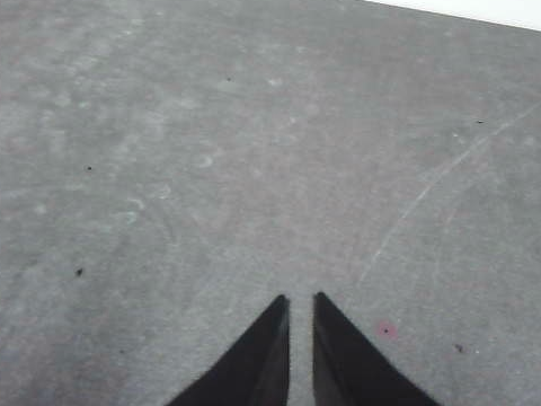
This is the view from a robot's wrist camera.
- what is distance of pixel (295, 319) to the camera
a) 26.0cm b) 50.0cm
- a
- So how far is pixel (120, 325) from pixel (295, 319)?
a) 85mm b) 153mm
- a
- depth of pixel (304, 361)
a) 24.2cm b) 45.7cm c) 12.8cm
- a
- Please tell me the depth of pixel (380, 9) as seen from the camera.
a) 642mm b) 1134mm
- a
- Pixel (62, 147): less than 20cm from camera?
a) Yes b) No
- b
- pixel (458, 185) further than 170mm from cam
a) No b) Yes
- b
